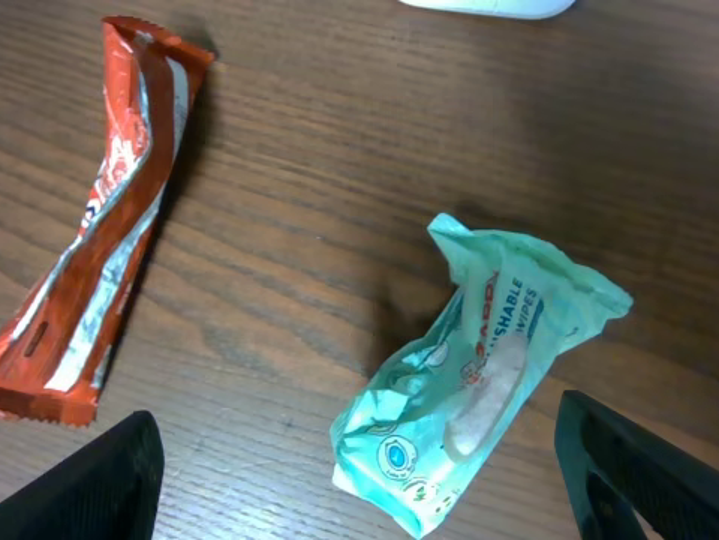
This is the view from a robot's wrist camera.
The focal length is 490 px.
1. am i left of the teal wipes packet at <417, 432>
yes
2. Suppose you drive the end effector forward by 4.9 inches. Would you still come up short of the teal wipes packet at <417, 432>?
no
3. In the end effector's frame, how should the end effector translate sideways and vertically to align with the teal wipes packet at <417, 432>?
right by 0.9 inches; down by 1.8 inches
